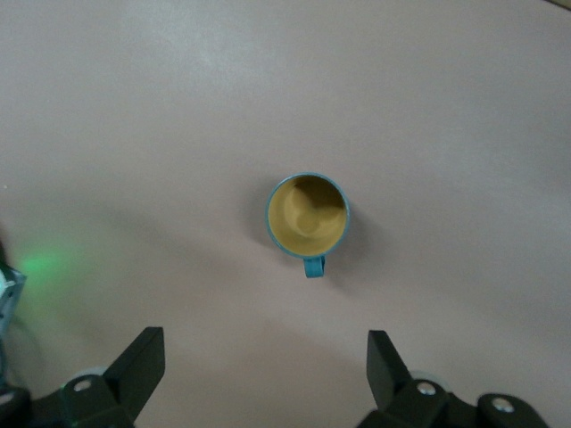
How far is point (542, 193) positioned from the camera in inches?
15.44

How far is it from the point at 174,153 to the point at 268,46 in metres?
0.179

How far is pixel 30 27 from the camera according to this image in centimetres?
46.1

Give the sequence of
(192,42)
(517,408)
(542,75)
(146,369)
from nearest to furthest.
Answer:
(517,408)
(146,369)
(542,75)
(192,42)

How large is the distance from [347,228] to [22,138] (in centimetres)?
46.2

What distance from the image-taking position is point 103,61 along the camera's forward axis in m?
0.451

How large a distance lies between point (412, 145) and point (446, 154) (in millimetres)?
40

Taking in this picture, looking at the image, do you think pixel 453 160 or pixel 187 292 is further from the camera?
pixel 187 292

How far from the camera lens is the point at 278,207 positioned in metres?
0.406

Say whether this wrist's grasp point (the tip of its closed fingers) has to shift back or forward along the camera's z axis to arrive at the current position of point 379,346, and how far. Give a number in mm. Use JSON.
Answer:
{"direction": "back", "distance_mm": 31}

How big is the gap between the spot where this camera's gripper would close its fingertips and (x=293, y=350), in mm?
307

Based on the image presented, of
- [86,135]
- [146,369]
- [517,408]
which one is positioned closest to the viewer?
[517,408]

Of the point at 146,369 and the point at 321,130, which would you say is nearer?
the point at 146,369

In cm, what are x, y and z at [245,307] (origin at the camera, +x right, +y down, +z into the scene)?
(-5.6, 11.7, 45.4)

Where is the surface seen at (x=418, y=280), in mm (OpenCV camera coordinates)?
(159, 76, 420)

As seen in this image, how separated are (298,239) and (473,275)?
0.214m

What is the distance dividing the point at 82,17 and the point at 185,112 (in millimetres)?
189

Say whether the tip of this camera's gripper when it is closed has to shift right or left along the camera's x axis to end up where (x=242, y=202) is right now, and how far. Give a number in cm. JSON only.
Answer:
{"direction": "left", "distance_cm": 4.8}

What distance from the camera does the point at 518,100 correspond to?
38.7 centimetres

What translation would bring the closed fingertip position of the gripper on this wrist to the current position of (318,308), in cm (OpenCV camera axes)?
(4.9, 5.3, 27.6)

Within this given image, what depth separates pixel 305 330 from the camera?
1.461 ft

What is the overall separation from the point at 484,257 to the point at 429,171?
12.1 cm

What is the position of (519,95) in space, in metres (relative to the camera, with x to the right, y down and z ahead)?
(0.261, -0.137, 0.386)

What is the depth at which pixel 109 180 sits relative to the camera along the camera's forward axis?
0.465 metres

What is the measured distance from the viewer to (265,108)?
427 millimetres

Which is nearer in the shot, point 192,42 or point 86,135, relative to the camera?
point 192,42

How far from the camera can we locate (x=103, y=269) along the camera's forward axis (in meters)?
0.478
